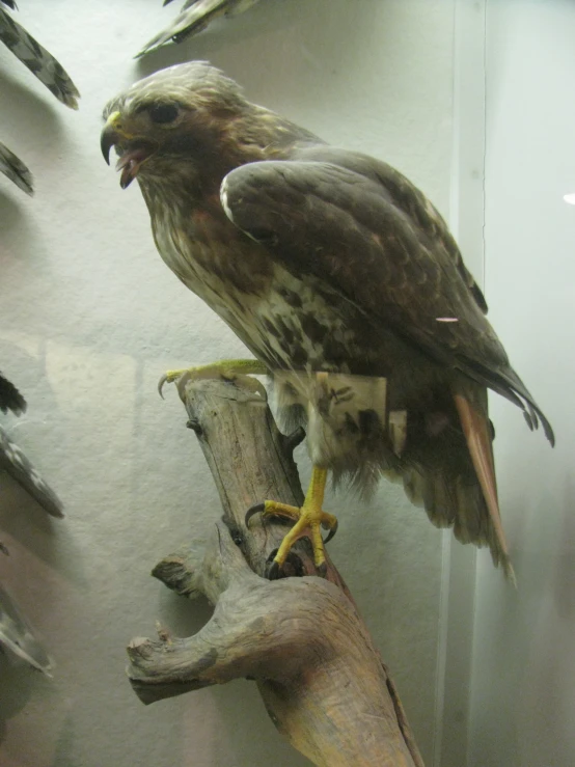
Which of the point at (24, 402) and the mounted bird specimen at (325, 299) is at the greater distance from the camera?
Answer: The more distant is the point at (24, 402).
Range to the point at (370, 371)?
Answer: Estimated at 799 mm.
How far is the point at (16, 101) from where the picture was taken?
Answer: It's roughly 965 mm from the lens.
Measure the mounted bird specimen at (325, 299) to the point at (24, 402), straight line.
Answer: About 298 mm.
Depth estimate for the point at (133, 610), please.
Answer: 904 mm, roughly.
